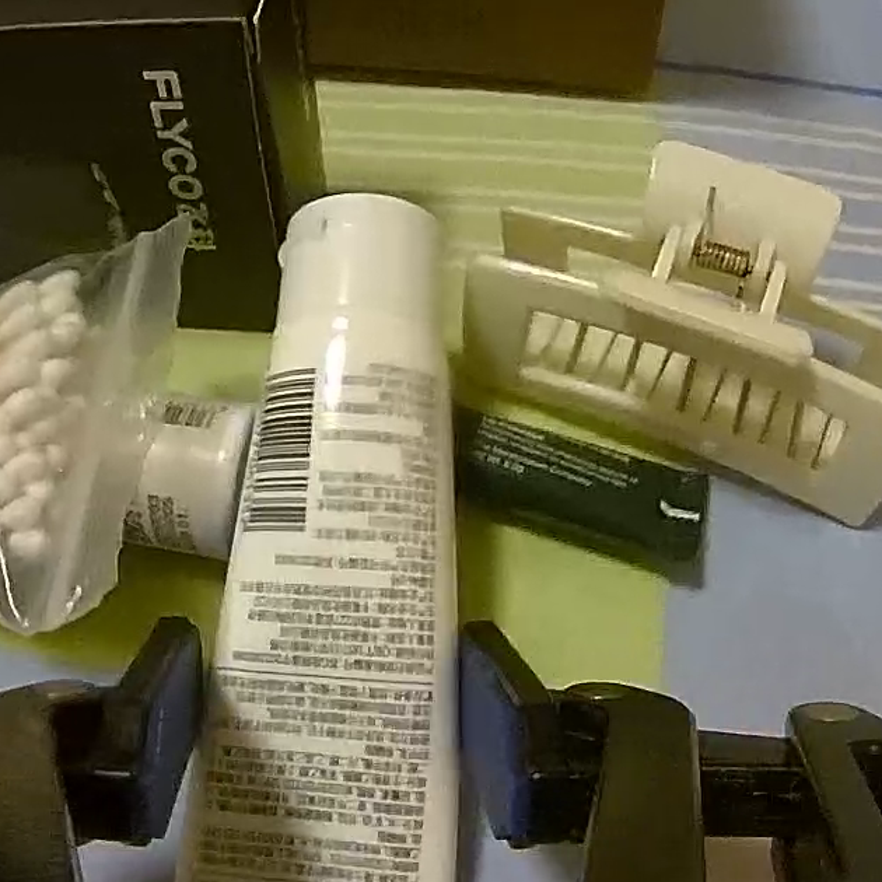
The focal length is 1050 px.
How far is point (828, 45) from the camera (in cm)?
25.7
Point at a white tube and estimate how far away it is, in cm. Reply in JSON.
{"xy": [325, 812], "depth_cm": 14.2}
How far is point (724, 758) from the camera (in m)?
0.090
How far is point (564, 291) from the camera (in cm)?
17.6
